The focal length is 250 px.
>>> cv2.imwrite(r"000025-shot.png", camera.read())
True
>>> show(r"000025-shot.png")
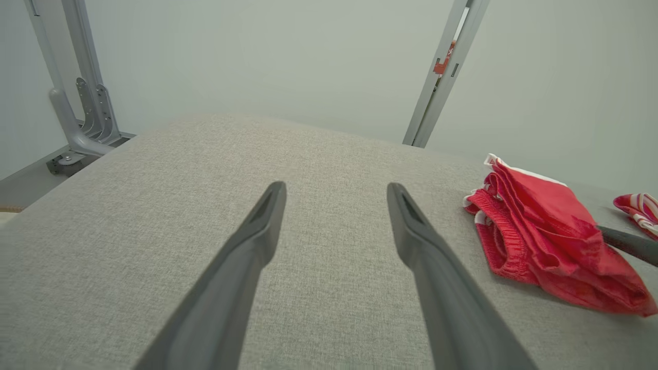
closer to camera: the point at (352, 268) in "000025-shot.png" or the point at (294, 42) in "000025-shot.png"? the point at (352, 268) in "000025-shot.png"
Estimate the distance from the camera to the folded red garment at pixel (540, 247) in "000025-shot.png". 21.6 cm
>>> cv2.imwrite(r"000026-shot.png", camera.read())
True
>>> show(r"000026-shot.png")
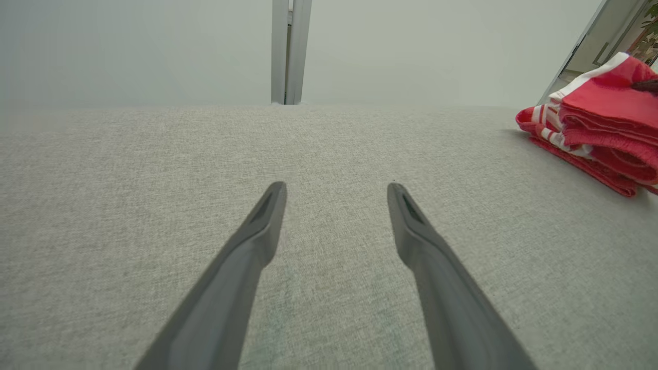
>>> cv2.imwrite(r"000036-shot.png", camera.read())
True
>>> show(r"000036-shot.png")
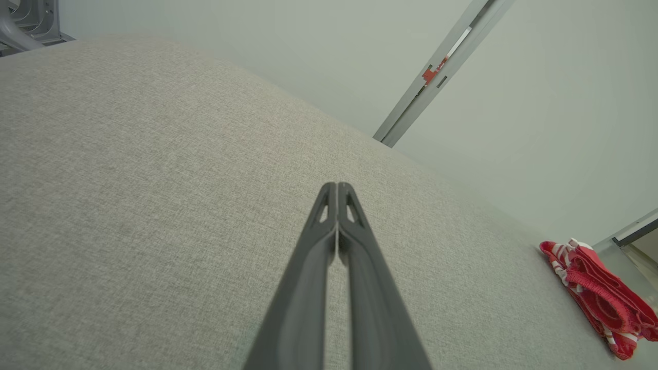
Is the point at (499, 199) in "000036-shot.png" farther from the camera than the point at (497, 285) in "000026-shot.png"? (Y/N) Y
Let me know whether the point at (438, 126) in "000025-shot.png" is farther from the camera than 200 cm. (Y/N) N
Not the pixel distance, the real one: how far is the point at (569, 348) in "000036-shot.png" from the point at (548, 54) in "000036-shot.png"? 65.9 cm
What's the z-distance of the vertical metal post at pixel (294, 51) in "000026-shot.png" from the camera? 56.4 cm
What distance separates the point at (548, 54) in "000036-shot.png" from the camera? 60.7 cm
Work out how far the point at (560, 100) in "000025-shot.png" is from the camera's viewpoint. 67.9 cm
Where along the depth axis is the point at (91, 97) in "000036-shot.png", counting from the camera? 21.9 cm
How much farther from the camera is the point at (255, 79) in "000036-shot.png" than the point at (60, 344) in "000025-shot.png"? 26.4 cm
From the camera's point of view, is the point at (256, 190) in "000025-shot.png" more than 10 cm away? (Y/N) Y
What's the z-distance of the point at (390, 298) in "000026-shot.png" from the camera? 13.3 cm
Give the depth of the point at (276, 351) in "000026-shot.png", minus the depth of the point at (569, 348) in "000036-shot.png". -18.8 cm
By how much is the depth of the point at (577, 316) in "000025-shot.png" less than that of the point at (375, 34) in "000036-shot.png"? 40.7 cm
